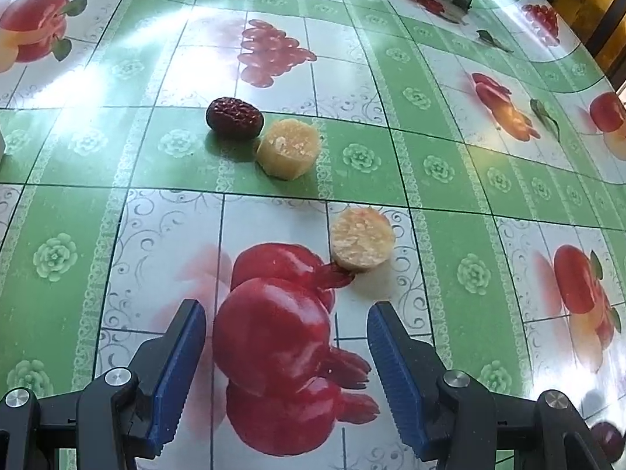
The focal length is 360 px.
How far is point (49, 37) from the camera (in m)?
0.19
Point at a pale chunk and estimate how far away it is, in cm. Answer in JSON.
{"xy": [287, 148], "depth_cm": 16.3}
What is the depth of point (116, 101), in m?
0.19
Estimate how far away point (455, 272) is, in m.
0.17
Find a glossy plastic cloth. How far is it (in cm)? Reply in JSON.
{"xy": [406, 122], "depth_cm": 21.9}
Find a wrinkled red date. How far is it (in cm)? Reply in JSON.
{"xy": [234, 115], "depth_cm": 17.2}
